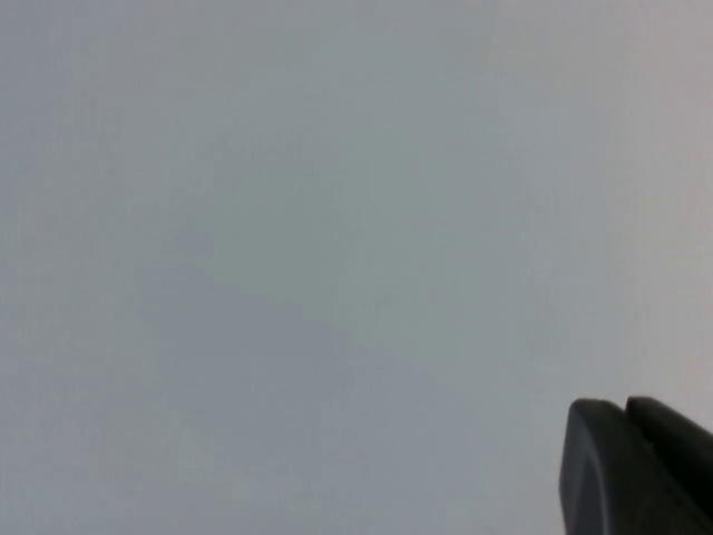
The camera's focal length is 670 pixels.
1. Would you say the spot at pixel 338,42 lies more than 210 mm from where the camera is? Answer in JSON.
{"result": true}
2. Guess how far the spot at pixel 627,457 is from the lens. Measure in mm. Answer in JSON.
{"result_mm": 89}
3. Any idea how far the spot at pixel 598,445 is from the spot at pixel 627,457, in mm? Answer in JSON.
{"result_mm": 5}
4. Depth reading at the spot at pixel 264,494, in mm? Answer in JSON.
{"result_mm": 390}
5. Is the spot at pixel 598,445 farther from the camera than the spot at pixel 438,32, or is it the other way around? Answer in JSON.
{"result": "spot at pixel 438,32"}
